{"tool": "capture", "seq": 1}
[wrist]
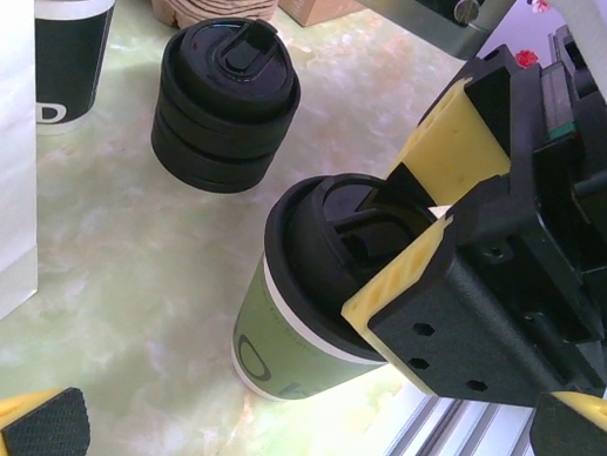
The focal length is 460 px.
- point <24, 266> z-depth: 0.21 meters.
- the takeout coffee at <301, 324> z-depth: 0.18 meters.
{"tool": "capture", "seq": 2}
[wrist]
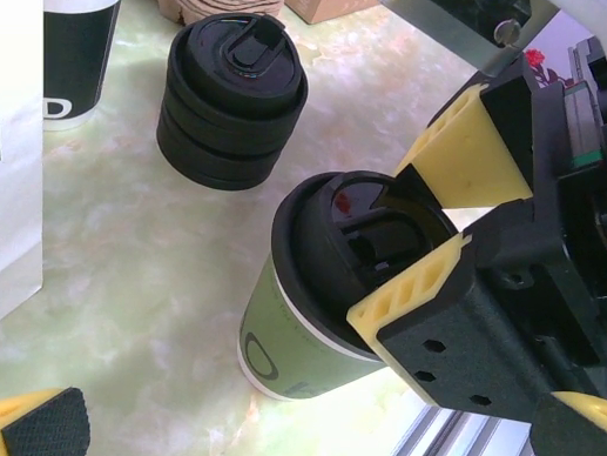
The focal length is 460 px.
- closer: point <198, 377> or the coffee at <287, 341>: The coffee at <287, 341>.
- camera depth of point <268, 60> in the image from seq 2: 0.29 meters.
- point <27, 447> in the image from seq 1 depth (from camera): 0.08 meters.
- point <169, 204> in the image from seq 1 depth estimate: 0.31 meters.
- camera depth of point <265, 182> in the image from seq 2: 0.35 meters.
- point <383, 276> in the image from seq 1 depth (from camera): 0.14 meters.
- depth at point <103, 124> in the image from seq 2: 0.32 meters.
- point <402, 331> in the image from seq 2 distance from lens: 0.12 meters.
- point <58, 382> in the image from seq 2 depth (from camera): 0.22 meters.
